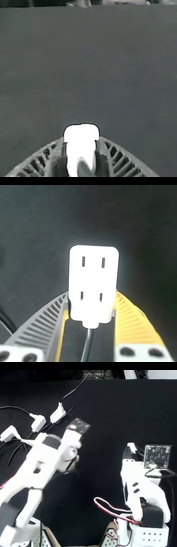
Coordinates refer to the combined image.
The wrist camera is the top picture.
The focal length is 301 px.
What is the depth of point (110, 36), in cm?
39.8
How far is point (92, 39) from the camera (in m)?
0.395
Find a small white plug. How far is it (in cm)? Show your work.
Location: (82, 141)
Opposite edges: (66, 155), (95, 152)
Size in the image = √((95 - 66)² + (155 - 152)²) = 29 px
True size ≈ 1.2 cm
Depth = focal length · true size / size in the image = 301 · 1.2 / 29 = 12.5 cm
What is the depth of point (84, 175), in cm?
10.8
